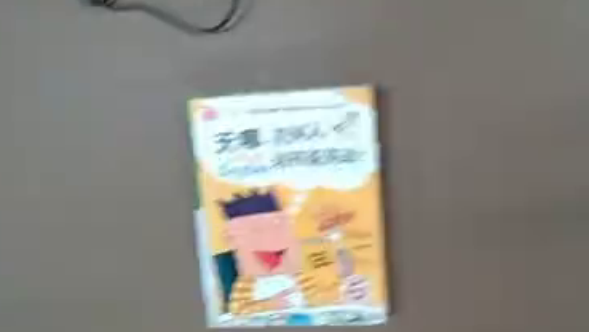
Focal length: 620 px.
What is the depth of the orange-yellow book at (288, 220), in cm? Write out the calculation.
Real size ≈ 23.3 cm
Edge pixels: (281, 92), (295, 325)
Apparent size = √((295 - 281)² + (325 - 92)²) = 233 px
Depth = focal length · real size / apparent size = 620 · 23.3 / 233 = 62.0 cm
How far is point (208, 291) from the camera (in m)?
0.632
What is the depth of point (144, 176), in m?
0.636
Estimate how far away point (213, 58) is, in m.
0.608
